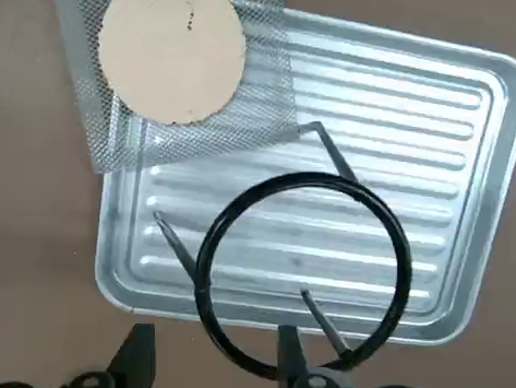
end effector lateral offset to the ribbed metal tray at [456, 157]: right 15.1 cm
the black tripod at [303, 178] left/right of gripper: right
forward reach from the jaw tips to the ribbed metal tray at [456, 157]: 13.9 cm
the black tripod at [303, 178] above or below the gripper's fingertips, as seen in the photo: above
